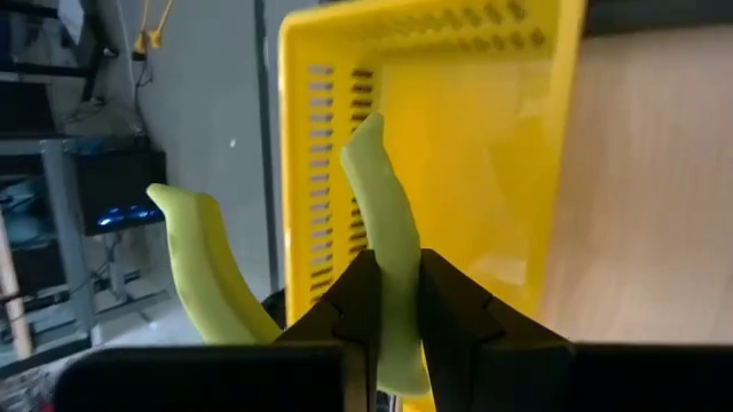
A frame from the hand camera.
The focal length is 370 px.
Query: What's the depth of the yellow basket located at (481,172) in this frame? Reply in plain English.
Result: About 163mm from the camera.
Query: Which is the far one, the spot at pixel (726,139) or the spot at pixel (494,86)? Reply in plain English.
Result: The spot at pixel (494,86) is deeper.
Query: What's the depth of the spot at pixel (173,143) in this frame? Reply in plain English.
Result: Maybe 2125mm.
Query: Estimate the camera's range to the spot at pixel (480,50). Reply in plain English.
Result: 147mm from the camera.
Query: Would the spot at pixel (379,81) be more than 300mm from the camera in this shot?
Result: no
